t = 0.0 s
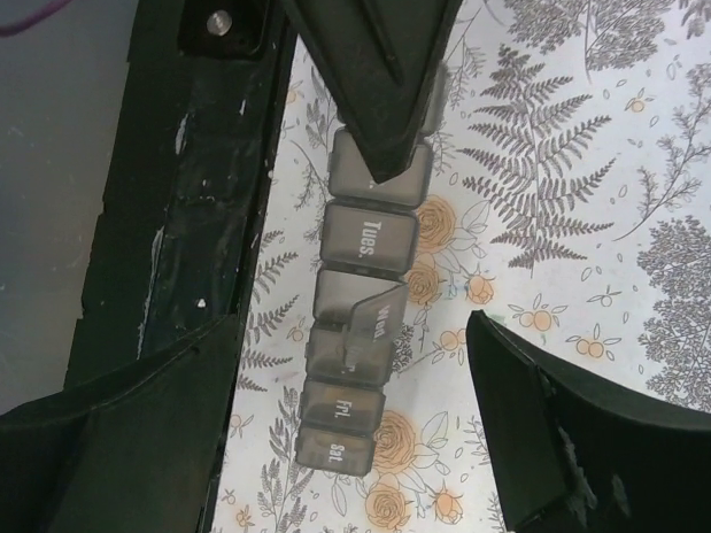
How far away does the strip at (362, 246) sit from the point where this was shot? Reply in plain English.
The strip at (362, 246) sits about 18.7 centimetres away.

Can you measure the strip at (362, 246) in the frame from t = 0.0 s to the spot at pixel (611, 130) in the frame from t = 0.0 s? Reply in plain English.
Straight line: 21.6 centimetres.

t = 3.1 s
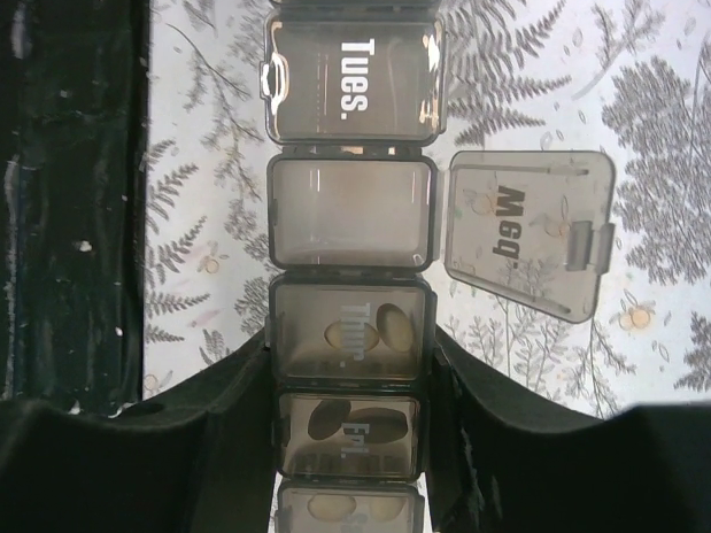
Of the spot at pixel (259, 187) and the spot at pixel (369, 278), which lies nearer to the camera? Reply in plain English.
Looks like the spot at pixel (369, 278).

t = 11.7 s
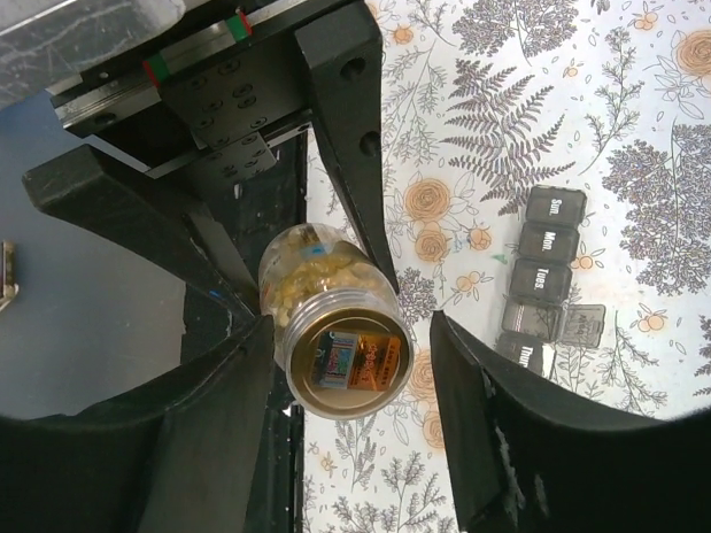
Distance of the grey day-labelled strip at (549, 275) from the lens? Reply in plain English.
Approximately 32.0 centimetres.

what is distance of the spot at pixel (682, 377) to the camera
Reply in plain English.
Close to 29.9 centimetres.

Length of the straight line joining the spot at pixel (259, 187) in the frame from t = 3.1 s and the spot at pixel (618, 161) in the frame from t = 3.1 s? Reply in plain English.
roughly 19.5 centimetres

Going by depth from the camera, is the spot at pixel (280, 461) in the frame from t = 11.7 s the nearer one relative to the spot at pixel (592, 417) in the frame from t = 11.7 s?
no

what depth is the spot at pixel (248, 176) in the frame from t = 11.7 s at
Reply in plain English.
Maybe 20.5 centimetres.

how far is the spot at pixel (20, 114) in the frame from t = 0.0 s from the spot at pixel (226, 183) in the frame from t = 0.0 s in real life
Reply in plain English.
I get 19.3 centimetres.

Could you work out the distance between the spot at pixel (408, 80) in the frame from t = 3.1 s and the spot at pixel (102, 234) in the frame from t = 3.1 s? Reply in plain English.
Straight line: 22.3 centimetres.

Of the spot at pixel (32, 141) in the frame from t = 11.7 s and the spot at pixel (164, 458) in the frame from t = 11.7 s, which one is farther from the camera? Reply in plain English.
The spot at pixel (32, 141) in the frame from t = 11.7 s.

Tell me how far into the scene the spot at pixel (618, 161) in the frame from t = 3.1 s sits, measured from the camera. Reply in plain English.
The depth is 24.0 centimetres.

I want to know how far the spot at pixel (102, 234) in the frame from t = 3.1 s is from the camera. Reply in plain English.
25.6 centimetres, roughly.

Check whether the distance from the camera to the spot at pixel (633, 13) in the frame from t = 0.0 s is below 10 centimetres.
no

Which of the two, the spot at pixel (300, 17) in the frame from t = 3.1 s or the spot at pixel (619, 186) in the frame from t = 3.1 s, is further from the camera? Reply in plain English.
The spot at pixel (619, 186) in the frame from t = 3.1 s is further.

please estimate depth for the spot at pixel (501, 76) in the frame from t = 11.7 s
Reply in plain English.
About 39.2 centimetres from the camera.

